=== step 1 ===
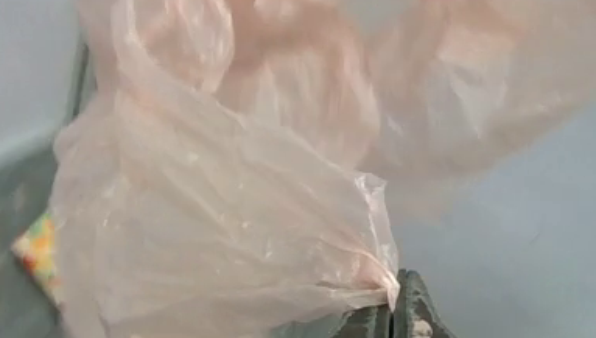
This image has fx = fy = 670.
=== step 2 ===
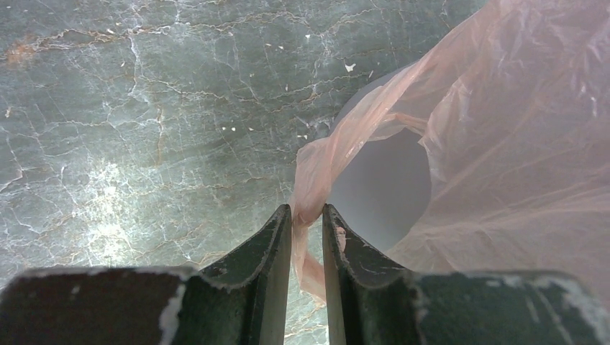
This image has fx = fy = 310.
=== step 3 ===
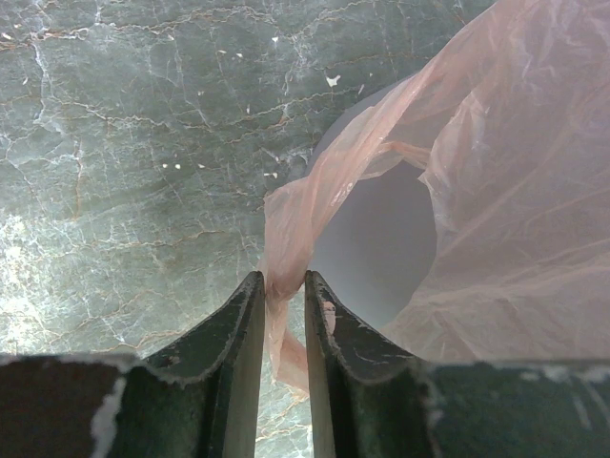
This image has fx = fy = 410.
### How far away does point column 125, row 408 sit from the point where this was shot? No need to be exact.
3 cm.

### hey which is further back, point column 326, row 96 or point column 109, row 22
Point column 326, row 96.

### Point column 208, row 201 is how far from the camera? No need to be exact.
25 cm.

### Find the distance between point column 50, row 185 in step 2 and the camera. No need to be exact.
20 cm.

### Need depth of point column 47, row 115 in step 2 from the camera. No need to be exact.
20 cm.

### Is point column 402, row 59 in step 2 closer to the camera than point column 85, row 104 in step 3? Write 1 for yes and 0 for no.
0

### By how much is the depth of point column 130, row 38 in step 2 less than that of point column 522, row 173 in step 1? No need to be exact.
50 cm.

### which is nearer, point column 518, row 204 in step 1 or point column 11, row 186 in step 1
Point column 518, row 204 in step 1.

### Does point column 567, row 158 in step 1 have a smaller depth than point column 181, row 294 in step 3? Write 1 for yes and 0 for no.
0

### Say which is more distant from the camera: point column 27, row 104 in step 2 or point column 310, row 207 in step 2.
Point column 27, row 104 in step 2.

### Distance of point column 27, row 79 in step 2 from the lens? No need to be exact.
19 cm.

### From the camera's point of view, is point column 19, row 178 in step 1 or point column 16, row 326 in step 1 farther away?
Point column 19, row 178 in step 1.

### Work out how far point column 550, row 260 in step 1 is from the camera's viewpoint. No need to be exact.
73 cm.

